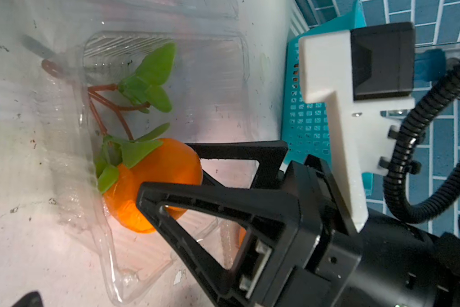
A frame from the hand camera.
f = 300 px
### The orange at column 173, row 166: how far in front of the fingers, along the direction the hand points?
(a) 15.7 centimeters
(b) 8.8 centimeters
b

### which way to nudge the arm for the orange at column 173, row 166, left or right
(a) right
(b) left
b

